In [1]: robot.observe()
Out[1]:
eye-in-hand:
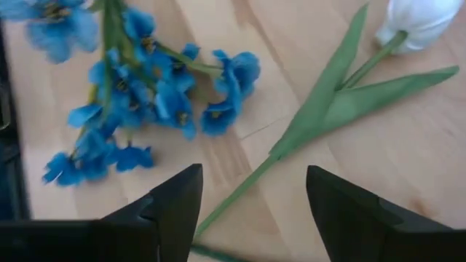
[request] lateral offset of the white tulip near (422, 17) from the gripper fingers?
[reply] right: 81 millimetres
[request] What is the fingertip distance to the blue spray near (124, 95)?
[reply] 89 millimetres
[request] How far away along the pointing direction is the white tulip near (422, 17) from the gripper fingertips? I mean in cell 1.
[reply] 31 millimetres
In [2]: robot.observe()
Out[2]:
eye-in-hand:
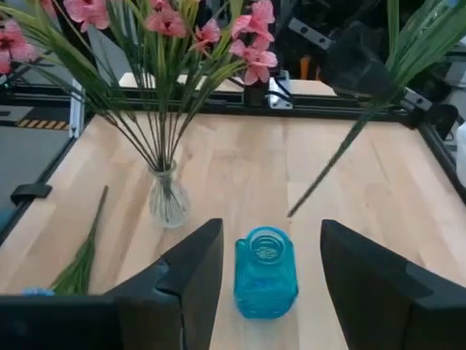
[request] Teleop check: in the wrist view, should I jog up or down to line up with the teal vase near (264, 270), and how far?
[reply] down: 141 millimetres
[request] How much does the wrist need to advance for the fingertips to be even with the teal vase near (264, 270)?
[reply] 163 millimetres
